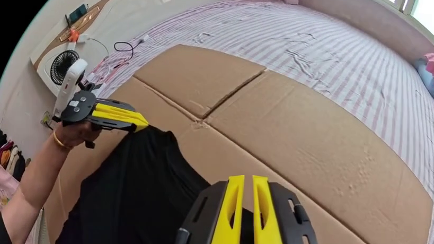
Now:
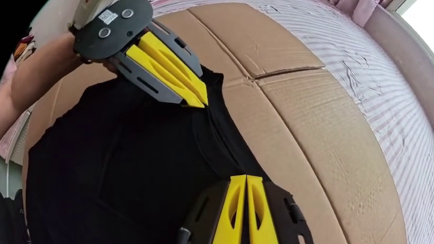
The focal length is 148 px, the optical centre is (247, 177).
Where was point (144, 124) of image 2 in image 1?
[133, 199]
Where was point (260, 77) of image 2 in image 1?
[207, 114]
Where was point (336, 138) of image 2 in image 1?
[298, 134]
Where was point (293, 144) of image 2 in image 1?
[254, 163]
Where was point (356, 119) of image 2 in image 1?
[315, 103]
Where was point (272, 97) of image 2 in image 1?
[222, 129]
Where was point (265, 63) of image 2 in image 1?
[207, 99]
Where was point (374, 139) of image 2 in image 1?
[344, 111]
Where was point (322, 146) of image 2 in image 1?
[285, 150]
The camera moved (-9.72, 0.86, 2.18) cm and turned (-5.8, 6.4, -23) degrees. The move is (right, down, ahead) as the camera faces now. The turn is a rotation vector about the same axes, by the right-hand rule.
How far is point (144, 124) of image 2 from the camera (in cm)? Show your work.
Same point in image 1: (133, 199)
Lens distortion: too large to triangulate
Depth by eye ~ 23.3 cm
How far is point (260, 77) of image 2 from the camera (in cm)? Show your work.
Same point in image 1: (207, 114)
Lens distortion: too large to triangulate
Depth by eye ~ 31.8 cm
